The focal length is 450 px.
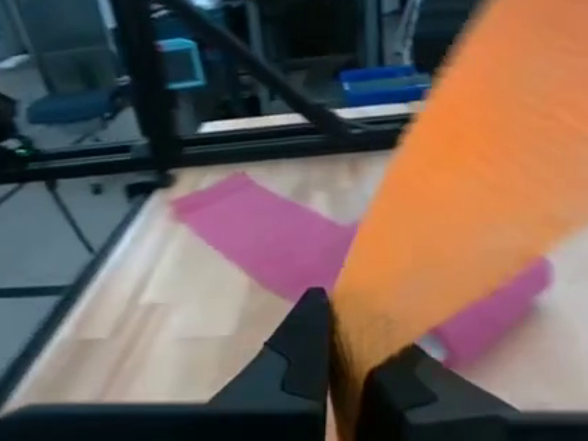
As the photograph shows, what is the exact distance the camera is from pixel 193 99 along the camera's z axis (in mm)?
2334

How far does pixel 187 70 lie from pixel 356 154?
1.81m

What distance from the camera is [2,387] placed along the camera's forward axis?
0.930 feet

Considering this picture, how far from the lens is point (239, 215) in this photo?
445 mm

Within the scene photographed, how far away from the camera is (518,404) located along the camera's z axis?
0.23m

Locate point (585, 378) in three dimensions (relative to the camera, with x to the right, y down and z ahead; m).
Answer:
(0.158, 0.086, 0.243)

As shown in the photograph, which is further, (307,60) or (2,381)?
(307,60)

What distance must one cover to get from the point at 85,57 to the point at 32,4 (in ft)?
1.19

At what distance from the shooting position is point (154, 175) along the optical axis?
0.54 meters

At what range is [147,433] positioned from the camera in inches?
1.35

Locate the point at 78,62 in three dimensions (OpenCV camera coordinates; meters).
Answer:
(-1.210, -0.891, 2.536)

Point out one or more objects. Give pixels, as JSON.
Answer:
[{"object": "loose orange strip", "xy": [377, 306]}]

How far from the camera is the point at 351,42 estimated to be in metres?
2.92

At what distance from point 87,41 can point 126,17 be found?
2.35 metres

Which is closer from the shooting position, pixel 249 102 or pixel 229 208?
pixel 229 208

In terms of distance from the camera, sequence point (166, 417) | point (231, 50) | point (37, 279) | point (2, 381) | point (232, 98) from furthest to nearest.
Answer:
point (232, 98)
point (37, 279)
point (231, 50)
point (2, 381)
point (166, 417)

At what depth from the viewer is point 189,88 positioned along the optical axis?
7.249 ft

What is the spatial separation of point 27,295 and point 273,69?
1.62 m
